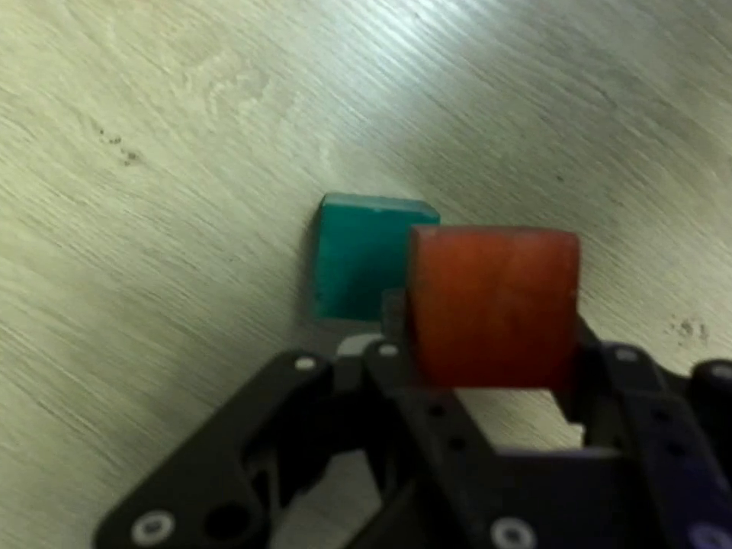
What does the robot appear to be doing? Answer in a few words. Moving or stacking blocks.
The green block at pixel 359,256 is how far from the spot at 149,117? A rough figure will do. Around 131mm.
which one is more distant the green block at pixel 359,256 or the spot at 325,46 The spot at 325,46 is the farther one.
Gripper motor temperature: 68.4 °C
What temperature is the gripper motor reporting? The gripper motor is reporting 68.4 °C.
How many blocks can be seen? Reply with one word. Two
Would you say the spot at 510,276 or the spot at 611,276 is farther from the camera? Probably the spot at 611,276.
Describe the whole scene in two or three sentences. A black gripper holds a reddish-orange block above a pale surface with a wood-grain look. A teal-green block rests on the surface, partly hidden behind the held one. Light reflects off the surface near the top of the view.
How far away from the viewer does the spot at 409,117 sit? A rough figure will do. 275mm from the camera.
